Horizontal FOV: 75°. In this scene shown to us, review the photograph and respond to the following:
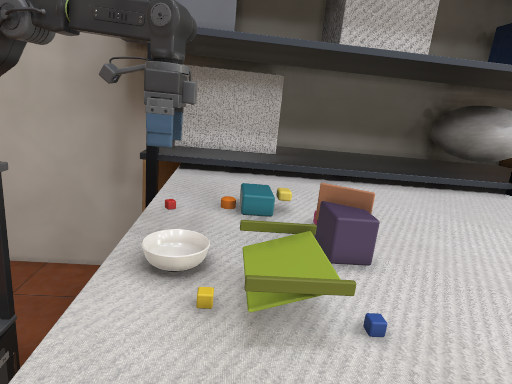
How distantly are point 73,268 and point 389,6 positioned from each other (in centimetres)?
230.7

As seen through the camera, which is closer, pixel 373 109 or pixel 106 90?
pixel 106 90

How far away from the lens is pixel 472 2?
6.382 feet

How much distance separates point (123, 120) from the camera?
1.970m

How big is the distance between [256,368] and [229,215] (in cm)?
53.8

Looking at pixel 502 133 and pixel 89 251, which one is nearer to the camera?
pixel 502 133

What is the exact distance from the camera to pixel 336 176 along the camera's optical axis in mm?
1603

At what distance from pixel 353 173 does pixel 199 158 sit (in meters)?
0.671

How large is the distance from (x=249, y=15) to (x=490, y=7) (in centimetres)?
141.4

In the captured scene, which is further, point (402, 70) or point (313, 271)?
point (402, 70)

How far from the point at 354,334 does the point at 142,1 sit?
2.051 feet

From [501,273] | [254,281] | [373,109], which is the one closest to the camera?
[254,281]

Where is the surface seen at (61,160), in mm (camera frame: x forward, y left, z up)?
(2003, 1163, 188)

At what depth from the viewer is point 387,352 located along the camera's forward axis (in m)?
0.439

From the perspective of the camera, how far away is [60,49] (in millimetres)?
1848

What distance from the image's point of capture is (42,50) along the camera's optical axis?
1.843 metres

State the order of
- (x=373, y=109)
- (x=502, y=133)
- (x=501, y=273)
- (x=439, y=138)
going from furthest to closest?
(x=373, y=109) > (x=439, y=138) > (x=502, y=133) > (x=501, y=273)

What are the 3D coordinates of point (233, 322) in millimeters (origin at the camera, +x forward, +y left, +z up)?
(468, 31, -182)

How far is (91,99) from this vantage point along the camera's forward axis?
6.323ft

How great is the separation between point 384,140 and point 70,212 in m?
2.022

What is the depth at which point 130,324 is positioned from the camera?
443mm

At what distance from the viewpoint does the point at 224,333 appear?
0.444 meters

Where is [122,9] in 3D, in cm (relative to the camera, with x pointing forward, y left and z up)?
(57.8, 23.0, 31.5)
